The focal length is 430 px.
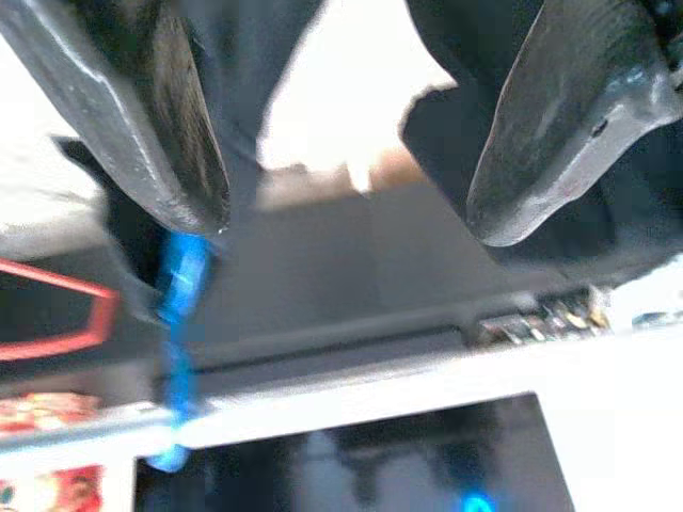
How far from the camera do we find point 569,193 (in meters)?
0.074

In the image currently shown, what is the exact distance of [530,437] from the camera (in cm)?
88.7

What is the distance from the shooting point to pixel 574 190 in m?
0.073

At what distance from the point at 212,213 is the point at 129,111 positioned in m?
0.034

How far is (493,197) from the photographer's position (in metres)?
0.091

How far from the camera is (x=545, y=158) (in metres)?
0.069

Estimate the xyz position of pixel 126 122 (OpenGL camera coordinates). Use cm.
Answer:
(-3.1, 1.8, -6.1)

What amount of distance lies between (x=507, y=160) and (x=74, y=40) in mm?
76

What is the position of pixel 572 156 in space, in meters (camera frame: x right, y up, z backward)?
(0.035, 0.014, -0.066)

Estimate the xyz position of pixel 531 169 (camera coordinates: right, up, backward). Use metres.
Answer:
(0.032, 0.014, -0.073)

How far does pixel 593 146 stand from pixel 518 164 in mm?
14

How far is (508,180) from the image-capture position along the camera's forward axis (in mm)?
83

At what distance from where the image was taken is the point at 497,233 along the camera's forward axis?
0.095 m

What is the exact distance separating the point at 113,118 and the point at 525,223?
7.4 cm

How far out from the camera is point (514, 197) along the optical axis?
3.19 inches

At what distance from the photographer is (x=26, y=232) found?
2.782ft

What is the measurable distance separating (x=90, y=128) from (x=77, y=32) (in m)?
0.018
